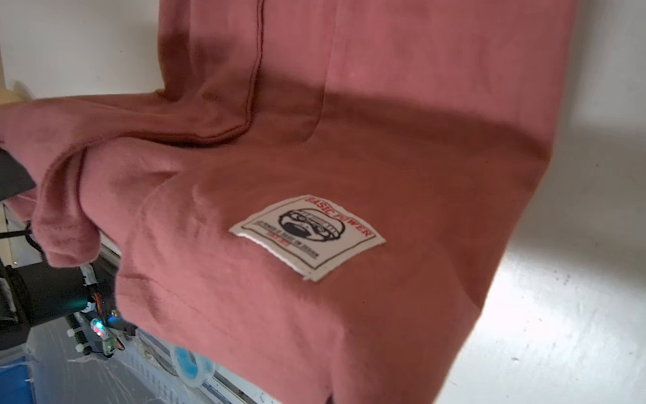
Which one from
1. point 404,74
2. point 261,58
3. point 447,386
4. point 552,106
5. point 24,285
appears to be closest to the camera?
point 552,106

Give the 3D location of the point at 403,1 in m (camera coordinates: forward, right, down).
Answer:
(0.144, 0.035, -0.079)

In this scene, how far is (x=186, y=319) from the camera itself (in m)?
0.12

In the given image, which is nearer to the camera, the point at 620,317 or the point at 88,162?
the point at 620,317

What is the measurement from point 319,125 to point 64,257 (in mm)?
146

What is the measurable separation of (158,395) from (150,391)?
0.69 inches

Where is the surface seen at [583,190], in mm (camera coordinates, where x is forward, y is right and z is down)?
(129, 108, -4)

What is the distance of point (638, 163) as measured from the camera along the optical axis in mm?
118

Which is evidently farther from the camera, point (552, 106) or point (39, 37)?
point (39, 37)

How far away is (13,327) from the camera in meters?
0.35

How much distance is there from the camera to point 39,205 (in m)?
0.16

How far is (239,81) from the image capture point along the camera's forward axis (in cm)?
20.7

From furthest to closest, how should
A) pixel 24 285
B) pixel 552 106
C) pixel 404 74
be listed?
pixel 24 285 > pixel 404 74 > pixel 552 106

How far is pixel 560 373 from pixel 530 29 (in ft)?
0.46

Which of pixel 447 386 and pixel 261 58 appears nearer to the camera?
pixel 447 386

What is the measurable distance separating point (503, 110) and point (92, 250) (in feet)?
0.68

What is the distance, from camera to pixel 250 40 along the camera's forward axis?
0.20 m

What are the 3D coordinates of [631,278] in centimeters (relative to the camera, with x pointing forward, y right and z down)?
(12.3, 12.6, 2.9)

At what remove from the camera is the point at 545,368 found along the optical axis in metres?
0.14

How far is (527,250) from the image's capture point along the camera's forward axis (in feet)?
0.47

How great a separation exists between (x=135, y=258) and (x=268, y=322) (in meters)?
0.06

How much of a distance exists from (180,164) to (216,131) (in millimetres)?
54

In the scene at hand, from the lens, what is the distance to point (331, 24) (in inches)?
6.61
